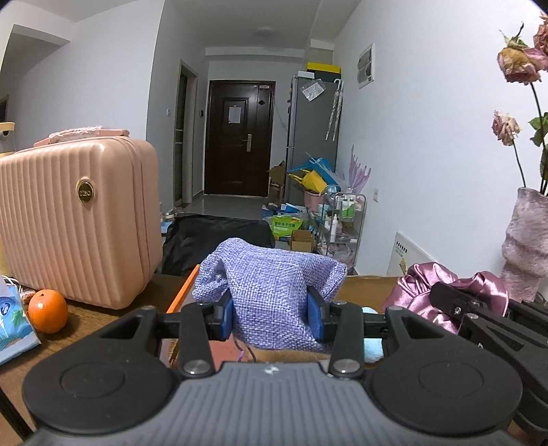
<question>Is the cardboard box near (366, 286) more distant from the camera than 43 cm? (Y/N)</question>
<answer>N</answer>
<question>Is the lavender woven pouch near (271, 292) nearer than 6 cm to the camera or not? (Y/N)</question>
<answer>N</answer>
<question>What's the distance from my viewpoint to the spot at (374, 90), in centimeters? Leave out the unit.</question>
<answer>161.6</answer>
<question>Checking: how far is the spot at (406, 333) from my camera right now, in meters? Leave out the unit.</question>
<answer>0.073</answer>
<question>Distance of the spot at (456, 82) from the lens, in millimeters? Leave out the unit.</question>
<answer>726</answer>
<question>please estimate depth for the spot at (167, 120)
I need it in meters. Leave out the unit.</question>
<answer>2.714</answer>
